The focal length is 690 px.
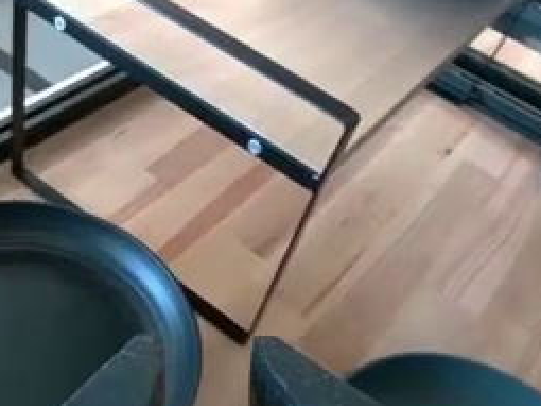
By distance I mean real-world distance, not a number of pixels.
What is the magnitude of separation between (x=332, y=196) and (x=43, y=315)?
0.841 feet

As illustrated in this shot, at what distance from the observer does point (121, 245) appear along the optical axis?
417mm

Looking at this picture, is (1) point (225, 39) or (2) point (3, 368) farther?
(2) point (3, 368)

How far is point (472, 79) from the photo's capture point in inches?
28.78

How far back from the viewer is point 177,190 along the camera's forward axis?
1.664 feet

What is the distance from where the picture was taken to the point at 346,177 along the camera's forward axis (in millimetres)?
580

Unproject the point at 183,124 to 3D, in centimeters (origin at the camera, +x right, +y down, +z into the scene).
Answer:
(-7.3, -6.4, 56.6)

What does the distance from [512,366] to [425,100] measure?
12.05 inches

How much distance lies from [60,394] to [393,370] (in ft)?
0.636

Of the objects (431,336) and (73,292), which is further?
(431,336)

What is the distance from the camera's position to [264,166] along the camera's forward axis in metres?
0.557

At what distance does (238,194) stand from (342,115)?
0.759ft

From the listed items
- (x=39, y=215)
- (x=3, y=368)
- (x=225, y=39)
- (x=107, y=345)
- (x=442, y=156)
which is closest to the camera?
(x=225, y=39)

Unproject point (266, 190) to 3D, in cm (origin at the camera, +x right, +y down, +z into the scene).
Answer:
(-0.5, -0.9, 53.8)

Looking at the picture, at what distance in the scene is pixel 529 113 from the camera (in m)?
0.715

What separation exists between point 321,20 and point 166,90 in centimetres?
13.0

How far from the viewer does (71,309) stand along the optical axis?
1.297ft

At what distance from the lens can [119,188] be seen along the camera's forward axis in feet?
1.608

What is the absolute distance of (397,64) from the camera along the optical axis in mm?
418

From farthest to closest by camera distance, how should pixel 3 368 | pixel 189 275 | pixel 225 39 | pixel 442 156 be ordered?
1. pixel 442 156
2. pixel 189 275
3. pixel 3 368
4. pixel 225 39

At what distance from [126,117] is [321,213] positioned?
0.172 meters

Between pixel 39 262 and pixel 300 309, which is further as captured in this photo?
pixel 300 309

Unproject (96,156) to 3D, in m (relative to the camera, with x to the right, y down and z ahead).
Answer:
(-0.131, -0.035, 0.507)
